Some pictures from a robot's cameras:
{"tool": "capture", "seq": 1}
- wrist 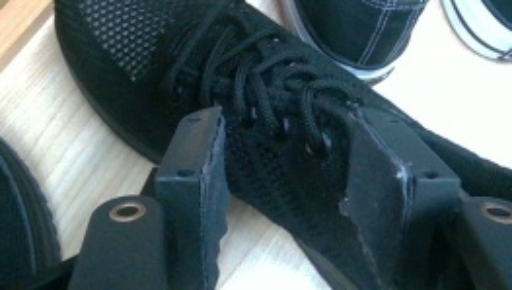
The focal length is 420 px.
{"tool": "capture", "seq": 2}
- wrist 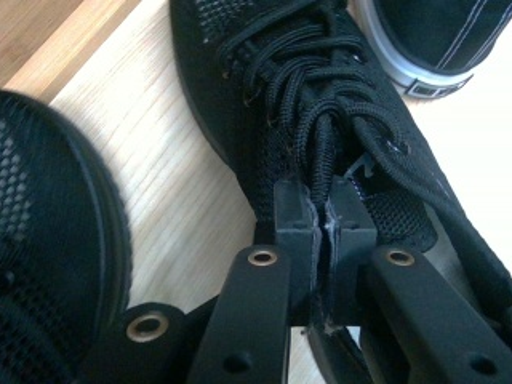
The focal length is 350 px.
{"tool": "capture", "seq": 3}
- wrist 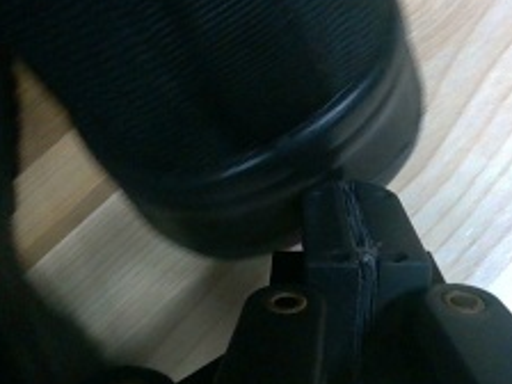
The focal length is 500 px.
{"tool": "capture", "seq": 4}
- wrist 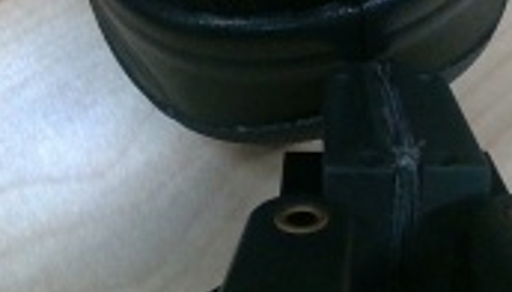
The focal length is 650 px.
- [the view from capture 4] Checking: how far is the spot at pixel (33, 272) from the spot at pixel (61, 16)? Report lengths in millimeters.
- approximately 60 millimetres
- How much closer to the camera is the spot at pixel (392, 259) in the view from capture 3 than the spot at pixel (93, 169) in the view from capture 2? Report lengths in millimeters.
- 104 millimetres
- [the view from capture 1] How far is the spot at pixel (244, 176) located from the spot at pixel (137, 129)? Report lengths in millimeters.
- approximately 67 millimetres
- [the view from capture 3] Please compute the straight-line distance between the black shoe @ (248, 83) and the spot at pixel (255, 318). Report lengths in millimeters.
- approximately 42 millimetres
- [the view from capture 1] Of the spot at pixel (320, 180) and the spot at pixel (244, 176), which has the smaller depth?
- the spot at pixel (320, 180)
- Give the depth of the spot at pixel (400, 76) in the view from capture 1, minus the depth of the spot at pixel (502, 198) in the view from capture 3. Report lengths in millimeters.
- 134 millimetres
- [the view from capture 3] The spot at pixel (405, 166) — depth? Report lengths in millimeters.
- approximately 143 millimetres
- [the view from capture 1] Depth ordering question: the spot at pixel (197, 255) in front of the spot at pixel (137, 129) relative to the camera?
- yes
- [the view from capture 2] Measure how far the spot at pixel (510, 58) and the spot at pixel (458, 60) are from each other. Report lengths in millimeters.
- approximately 75 millimetres
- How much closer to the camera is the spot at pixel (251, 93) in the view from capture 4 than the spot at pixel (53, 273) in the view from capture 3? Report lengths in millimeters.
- 53 millimetres
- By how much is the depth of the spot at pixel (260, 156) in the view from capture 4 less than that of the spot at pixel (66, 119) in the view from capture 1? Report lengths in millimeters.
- 94 millimetres
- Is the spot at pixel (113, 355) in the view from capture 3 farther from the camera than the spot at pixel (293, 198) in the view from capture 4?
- yes
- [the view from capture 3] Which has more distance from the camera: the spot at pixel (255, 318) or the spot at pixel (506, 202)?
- the spot at pixel (506, 202)
